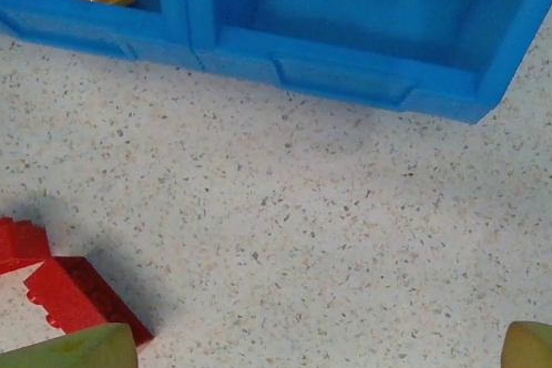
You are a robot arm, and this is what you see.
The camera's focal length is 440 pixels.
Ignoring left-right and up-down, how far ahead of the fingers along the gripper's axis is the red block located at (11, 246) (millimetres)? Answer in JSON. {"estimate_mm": 114}
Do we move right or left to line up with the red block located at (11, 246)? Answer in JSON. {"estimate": "left"}
